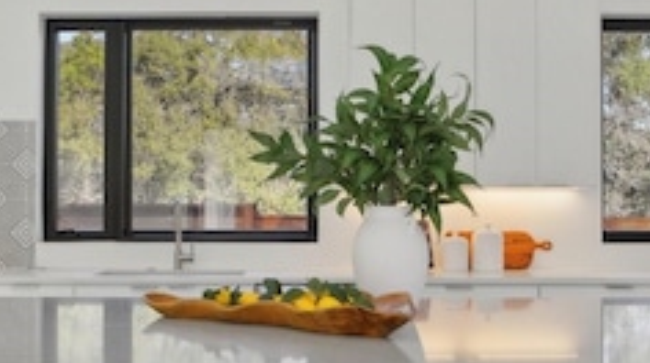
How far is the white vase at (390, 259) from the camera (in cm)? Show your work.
Edge pixels: (390, 205), (390, 294)
Real size ≈ 26.4 cm
Size in pixels = 294 − 205 = 89 px
Focal length ≈ 970 px
Distance = focal length × real size ÷ size in pixels = 970 × 26.4 ÷ 89 = 287.7 cm
